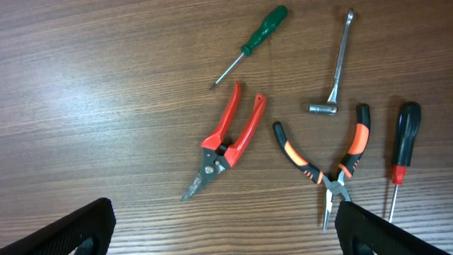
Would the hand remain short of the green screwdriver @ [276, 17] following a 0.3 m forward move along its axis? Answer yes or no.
No

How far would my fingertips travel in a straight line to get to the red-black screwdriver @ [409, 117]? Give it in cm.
Approximately 27.6 cm.

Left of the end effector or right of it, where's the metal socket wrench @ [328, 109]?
From what I can see, right.

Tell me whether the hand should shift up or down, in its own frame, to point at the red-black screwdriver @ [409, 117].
Move the gripper down.

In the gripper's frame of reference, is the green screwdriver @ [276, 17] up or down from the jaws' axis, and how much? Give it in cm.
You'd move 7.7 cm up.

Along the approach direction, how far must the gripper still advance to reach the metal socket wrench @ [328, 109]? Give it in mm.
Approximately 190 mm.

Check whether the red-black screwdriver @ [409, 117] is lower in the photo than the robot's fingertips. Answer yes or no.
No.

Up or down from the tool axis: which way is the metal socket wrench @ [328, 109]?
You'd move down.

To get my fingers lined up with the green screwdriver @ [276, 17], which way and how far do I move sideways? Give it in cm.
It comes to 6.2 cm to the right.

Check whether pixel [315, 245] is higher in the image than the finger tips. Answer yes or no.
No.

